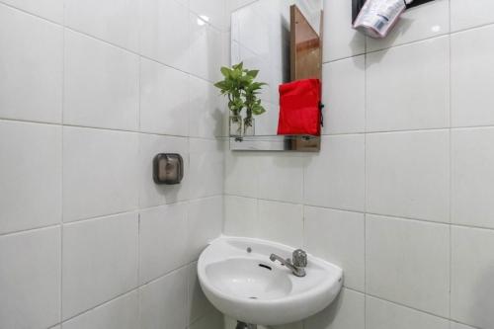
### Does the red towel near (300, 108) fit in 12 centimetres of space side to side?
No.

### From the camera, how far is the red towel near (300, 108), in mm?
982

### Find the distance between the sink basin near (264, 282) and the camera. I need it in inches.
42.4

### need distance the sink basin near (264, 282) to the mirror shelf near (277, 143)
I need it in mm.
518

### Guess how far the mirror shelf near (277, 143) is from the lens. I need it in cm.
111.2

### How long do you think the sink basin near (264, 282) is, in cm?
48.1

